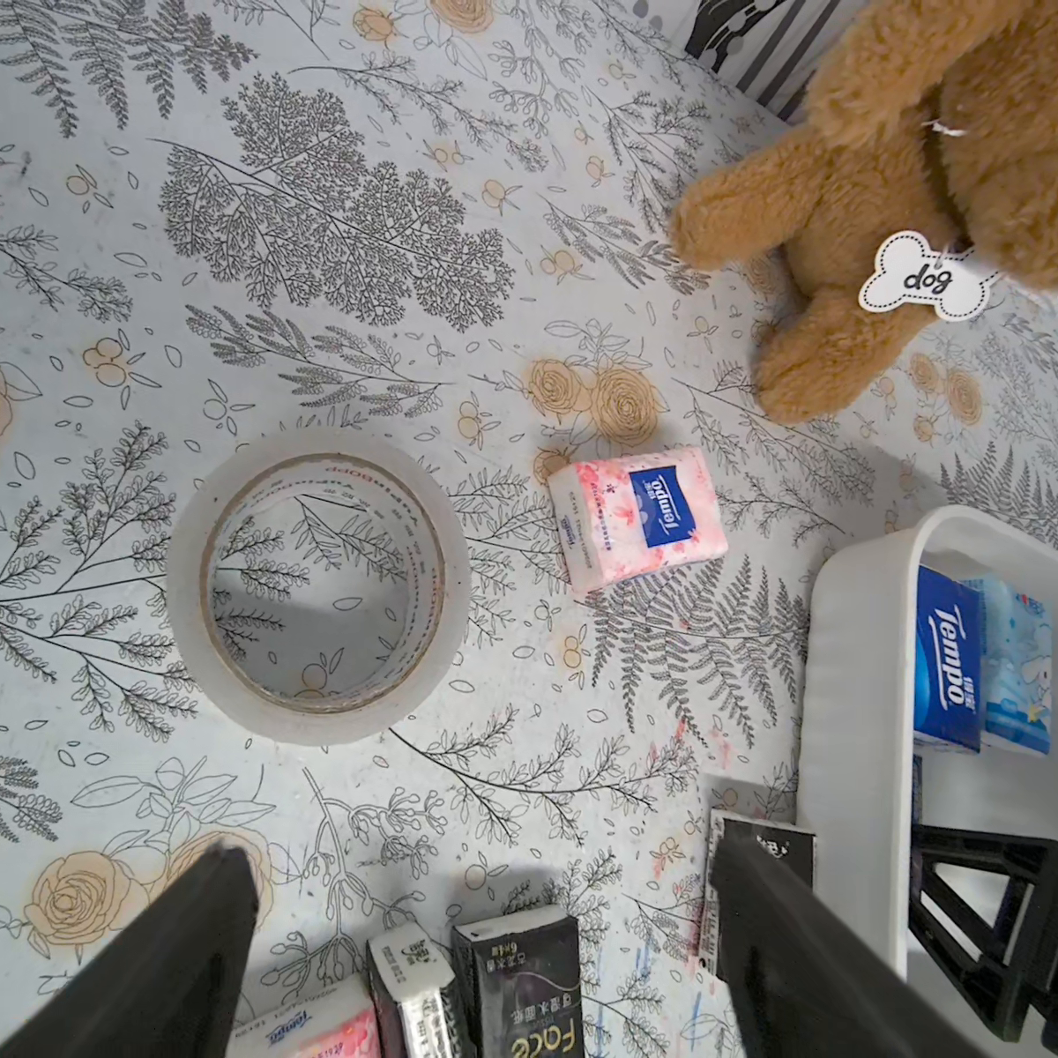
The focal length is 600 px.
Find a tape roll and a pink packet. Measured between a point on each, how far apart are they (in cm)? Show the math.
Tape roll: at (316, 553), depth: about 23.9 cm
Pink packet: at (634, 504), depth: about 26.3 cm
Offset across the image: about 13.5 cm
Depth offset = 26.3 - 23.9 = 2.4 cm
Straight-line distance = sqrt(offset across the image^2 + depth offset^2) = sqrt(13.5^2 + 2.4^2) = 13.7 cm
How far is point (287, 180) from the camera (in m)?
0.261
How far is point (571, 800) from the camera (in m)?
0.260
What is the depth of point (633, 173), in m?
0.338
